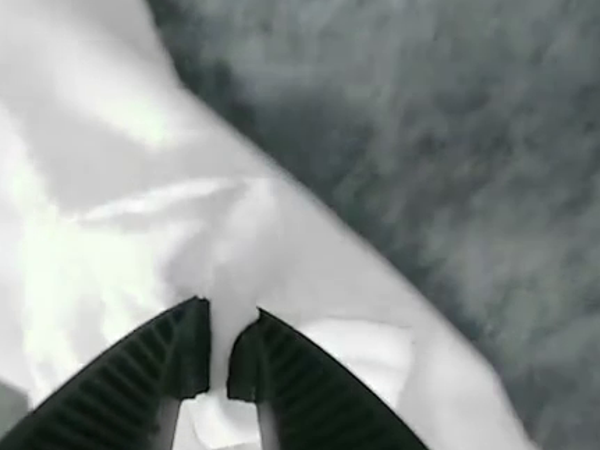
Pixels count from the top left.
Question: depth from camera for the surface at (475,351)
Answer: Maybe 16.7 centimetres.

Question: Which of these two is further from the camera: the surface at (514,185), the surface at (286,389)?
Answer: I think the surface at (514,185).

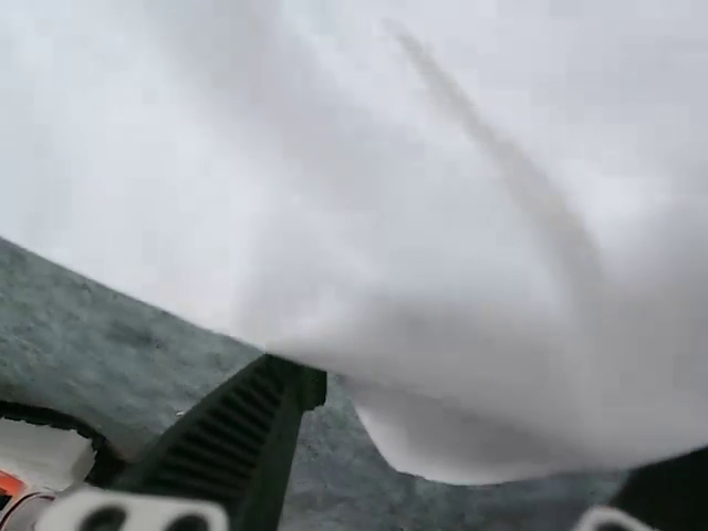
Question: depth from camera for the surface at (75,107)
Answer: Maybe 9.9 centimetres.

Question: Which of these two is further from the camera: the surface at (529,228), the surface at (17,385)?
Answer: I think the surface at (17,385).

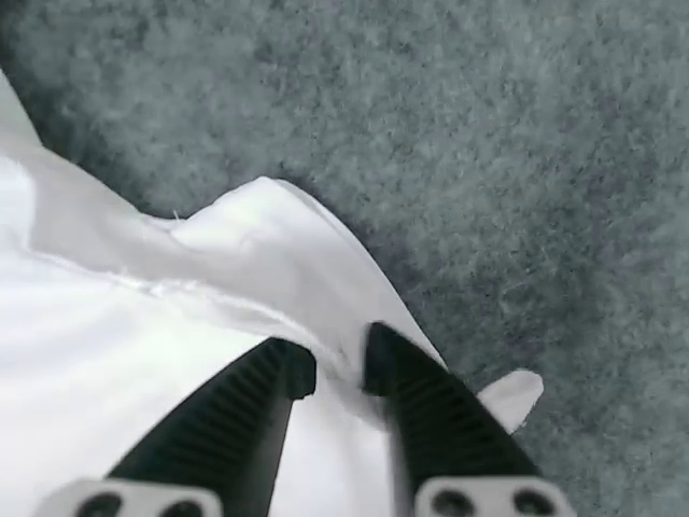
Question: depth from camera for the surface at (397,406)
Answer: Maybe 9.8 centimetres.

